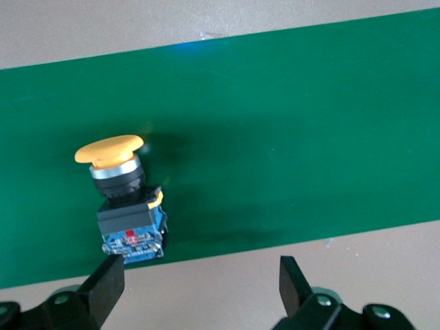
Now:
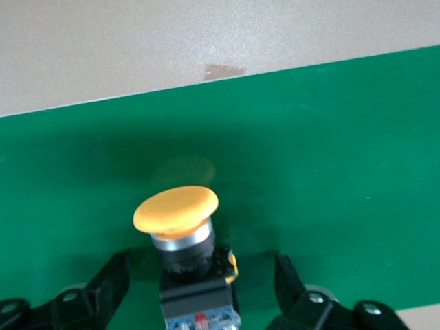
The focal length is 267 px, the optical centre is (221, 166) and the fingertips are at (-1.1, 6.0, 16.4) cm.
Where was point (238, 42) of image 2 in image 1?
[229, 13]
